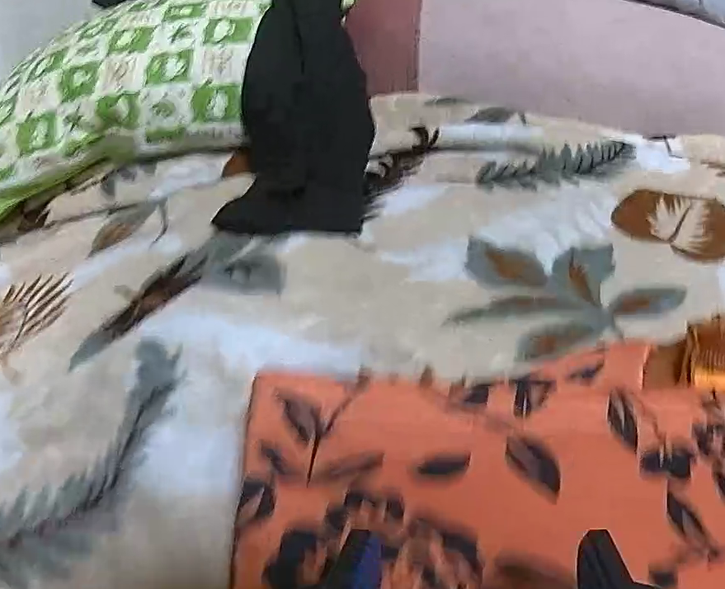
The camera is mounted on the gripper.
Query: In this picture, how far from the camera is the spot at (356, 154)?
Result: The depth of the spot at (356, 154) is 44.5 cm.
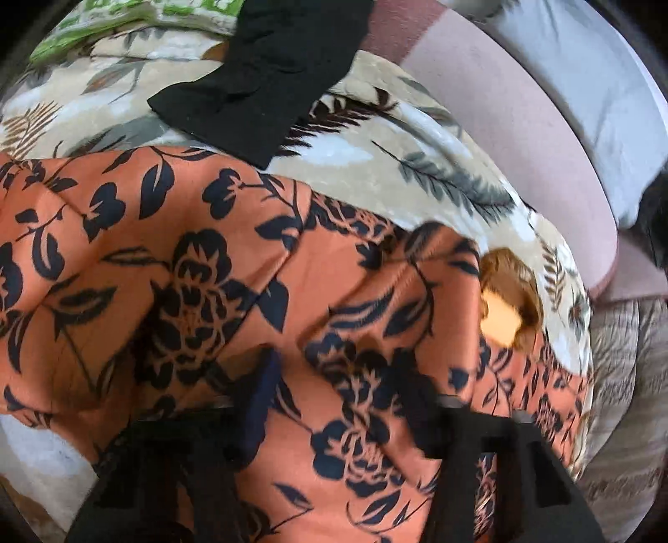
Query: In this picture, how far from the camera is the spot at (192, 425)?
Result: The depth of the spot at (192, 425) is 6.4 cm.
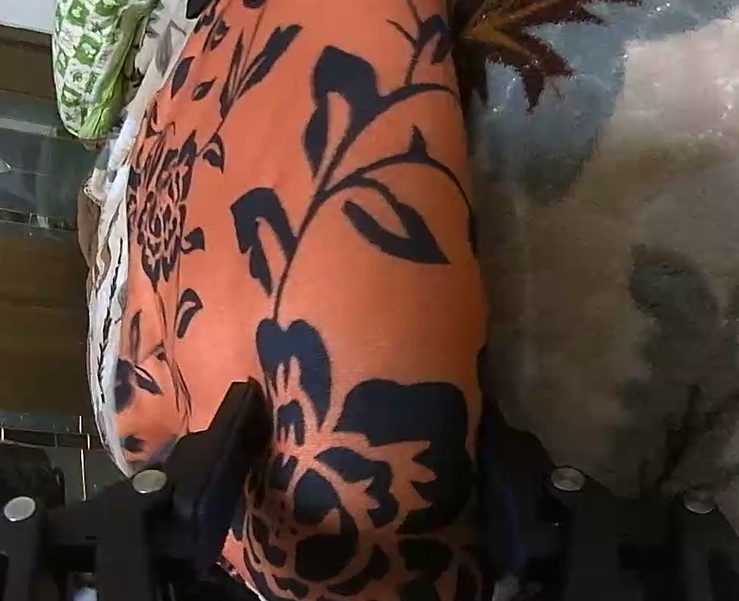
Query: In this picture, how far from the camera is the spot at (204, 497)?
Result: The depth of the spot at (204, 497) is 7.4 cm.
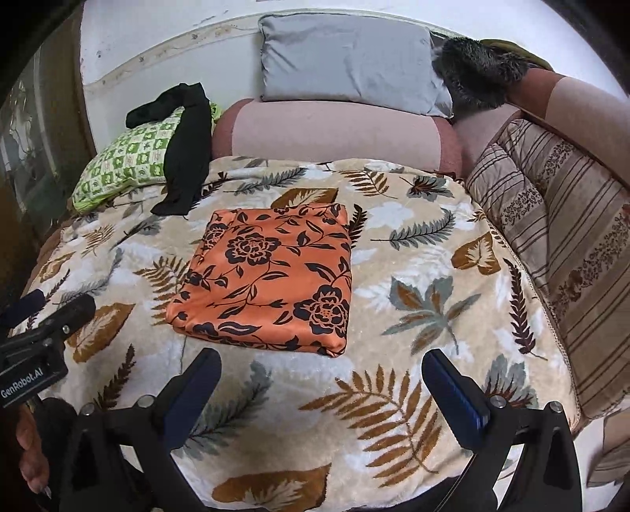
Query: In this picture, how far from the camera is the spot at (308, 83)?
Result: The depth of the spot at (308, 83) is 58.3 cm.
